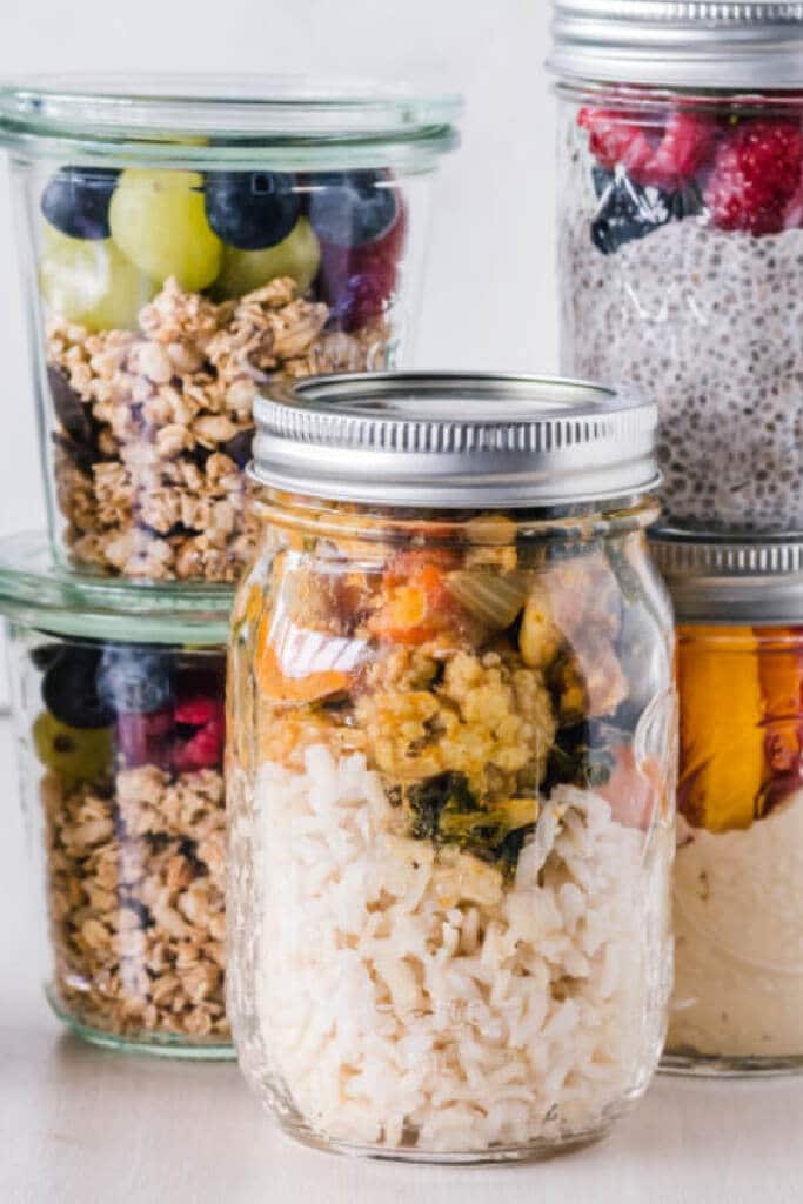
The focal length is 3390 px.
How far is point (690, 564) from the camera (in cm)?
63.3
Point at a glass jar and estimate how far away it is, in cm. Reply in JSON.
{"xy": [449, 764], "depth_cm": 58.5}
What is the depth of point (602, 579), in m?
0.601
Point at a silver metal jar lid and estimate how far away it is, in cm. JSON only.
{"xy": [454, 441], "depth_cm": 58.0}
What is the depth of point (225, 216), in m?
0.628
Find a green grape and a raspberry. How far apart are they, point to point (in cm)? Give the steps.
Green grape: pixel (165, 227), depth: about 62.9 cm
Raspberry: pixel (650, 147), depth: about 63.1 cm
Difference across the image: about 9.1 cm
Depth difference = 63.1 - 62.9 = 0.2 cm
Distance = sqrt(difference across the image^2 + depth difference^2) = sqrt(9.1^2 + 0.2^2) = 9.1 cm
